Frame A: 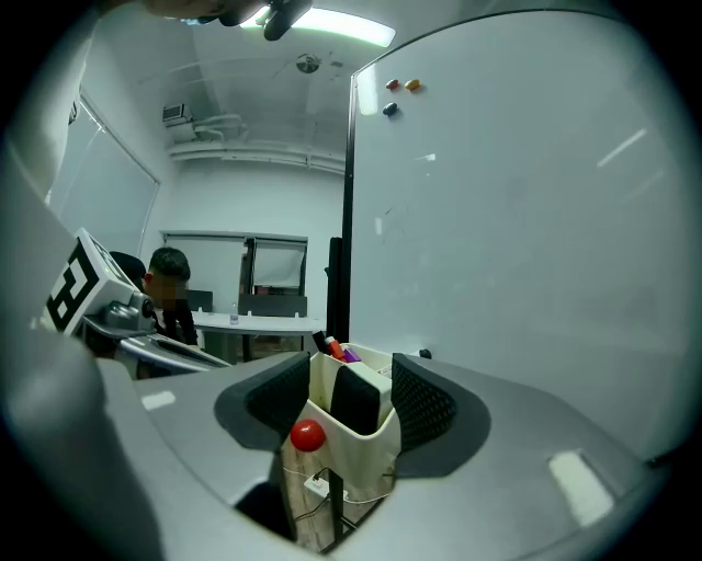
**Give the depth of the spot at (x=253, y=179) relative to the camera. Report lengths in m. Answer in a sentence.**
It's roughly 1.94 meters from the lens.

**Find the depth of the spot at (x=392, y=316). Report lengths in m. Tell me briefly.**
Depth: 0.20 meters.

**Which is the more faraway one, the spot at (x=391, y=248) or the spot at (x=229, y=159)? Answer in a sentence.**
The spot at (x=229, y=159), it's more distant.

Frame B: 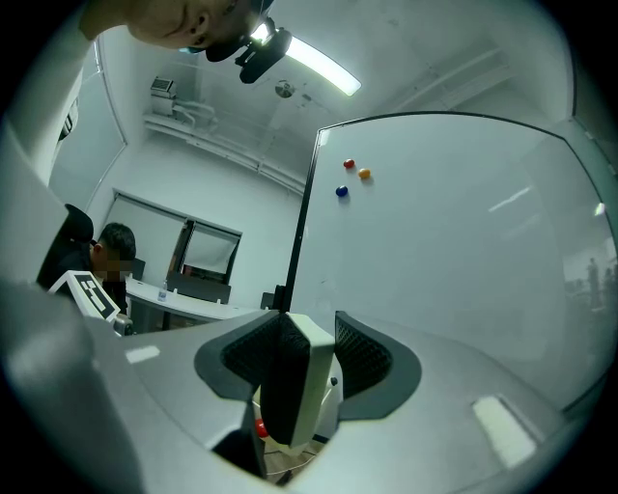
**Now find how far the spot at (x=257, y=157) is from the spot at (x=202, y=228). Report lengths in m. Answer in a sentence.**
They're about 1.35 meters apart.

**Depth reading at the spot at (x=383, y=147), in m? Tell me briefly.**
About 0.33 meters from the camera.

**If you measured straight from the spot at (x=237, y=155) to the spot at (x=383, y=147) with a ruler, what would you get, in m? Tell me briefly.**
About 2.31 meters apart.

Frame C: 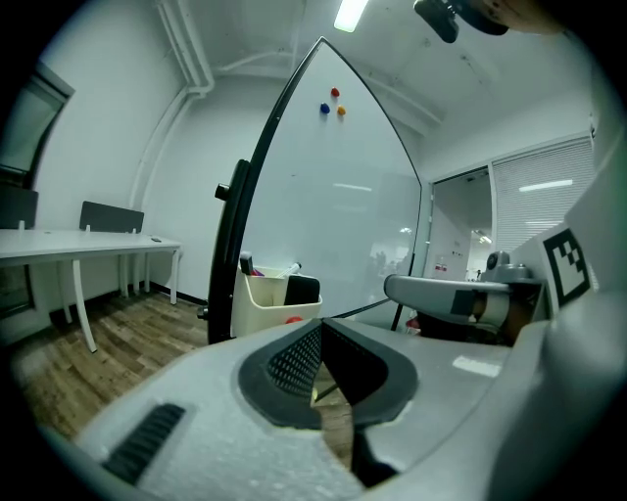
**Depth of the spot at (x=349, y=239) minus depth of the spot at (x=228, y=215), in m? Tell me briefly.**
0.22 meters farther.

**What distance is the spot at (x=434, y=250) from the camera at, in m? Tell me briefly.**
About 1.92 meters from the camera.

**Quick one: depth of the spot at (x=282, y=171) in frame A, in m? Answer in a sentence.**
The depth is 2.06 meters.

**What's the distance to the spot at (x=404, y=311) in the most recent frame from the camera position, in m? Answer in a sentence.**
It's 1.77 meters away.

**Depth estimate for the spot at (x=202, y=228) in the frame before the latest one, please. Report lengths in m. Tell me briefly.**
Around 1.92 meters.

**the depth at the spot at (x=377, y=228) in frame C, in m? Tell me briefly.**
Looks like 0.54 meters.

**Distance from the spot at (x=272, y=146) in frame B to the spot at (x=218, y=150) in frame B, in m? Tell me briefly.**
Just about 0.90 meters.

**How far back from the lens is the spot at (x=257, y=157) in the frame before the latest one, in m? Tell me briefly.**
Maybe 1.96 meters.

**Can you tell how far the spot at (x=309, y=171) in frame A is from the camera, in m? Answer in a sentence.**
That's 2.17 meters.

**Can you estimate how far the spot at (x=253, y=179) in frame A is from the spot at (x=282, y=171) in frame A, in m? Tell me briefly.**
Around 0.42 meters.

